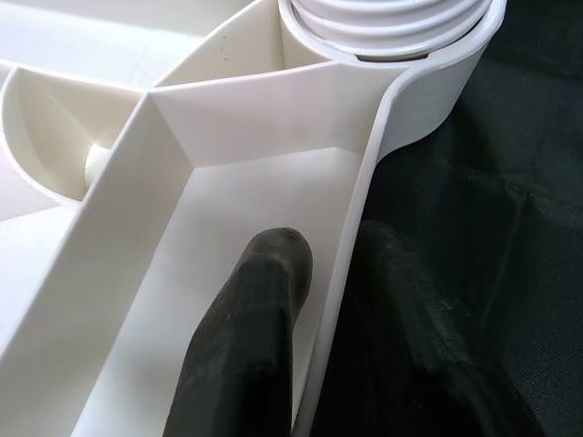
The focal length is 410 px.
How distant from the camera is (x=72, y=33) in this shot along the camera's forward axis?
17.2 centimetres

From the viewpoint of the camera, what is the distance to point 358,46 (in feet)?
0.305

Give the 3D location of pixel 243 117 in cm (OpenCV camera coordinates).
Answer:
(-1.3, -2.8, 11.1)

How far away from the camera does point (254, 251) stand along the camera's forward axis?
8.4 cm

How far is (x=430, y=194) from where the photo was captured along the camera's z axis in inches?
4.48

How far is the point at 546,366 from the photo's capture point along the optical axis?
9.1cm

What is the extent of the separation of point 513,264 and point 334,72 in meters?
0.065

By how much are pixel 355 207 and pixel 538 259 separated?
56mm

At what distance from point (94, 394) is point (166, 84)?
90mm

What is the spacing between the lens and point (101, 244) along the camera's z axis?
10.4cm

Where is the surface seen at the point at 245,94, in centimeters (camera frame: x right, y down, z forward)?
(-1.2, -3.2, 10.4)

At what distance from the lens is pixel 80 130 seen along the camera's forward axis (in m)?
0.123

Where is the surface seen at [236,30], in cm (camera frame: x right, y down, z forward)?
(-1.6, -5.3, 11.1)

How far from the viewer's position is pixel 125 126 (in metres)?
0.109

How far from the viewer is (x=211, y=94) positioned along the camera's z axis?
0.355 feet

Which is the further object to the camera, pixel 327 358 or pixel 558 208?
pixel 558 208

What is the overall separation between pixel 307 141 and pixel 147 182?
49mm

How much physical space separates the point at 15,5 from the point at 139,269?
143 millimetres

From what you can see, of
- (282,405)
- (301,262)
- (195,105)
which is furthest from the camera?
(195,105)

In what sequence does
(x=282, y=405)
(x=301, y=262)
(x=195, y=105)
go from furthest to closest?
(x=195, y=105) > (x=301, y=262) > (x=282, y=405)

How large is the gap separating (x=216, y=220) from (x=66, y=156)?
48 mm

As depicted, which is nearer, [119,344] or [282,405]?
[282,405]
